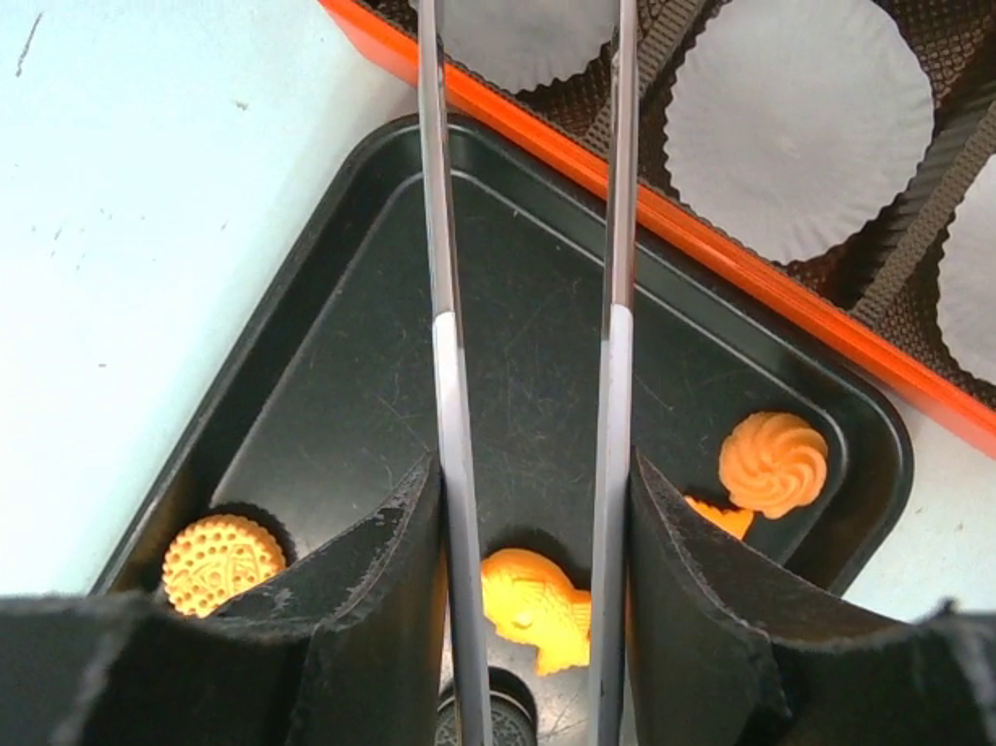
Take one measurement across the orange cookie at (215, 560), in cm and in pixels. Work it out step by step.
Actual size ≈ 4.8 cm
Edge pixels: (166, 590), (266, 530)
Apparent size = √((266 - 166)² + (590 - 530)²) = 117 px
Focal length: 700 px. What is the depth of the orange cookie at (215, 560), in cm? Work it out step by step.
Depth = focal length × actual size / apparent size = 700 × 4.8 / 117 = 28.7 cm
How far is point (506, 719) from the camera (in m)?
0.28
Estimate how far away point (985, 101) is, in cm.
22.3
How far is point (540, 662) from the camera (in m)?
0.29
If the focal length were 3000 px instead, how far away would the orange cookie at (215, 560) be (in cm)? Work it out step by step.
Depth = focal length × actual size / apparent size = 3000 × 4.8 / 117 = 123.1 cm
